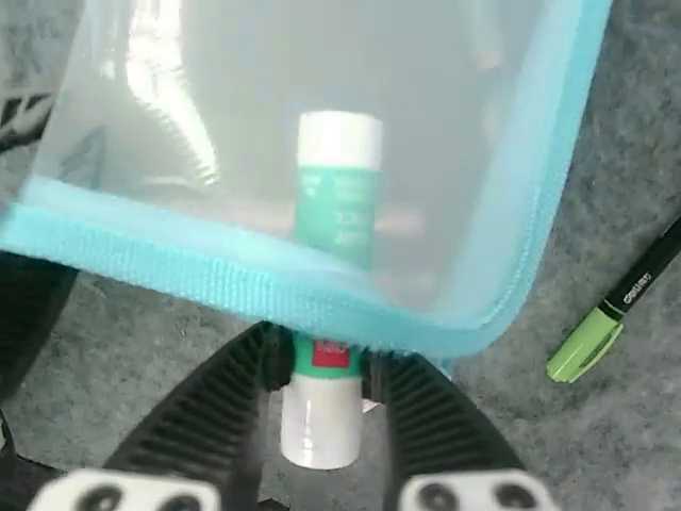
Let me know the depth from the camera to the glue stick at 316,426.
Close to 13.0 cm.
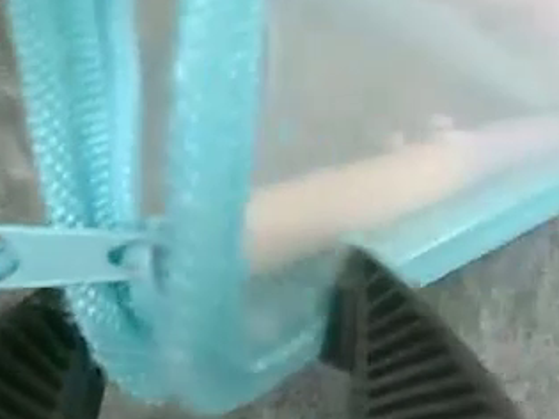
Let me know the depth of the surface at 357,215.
Close to 17.3 cm.
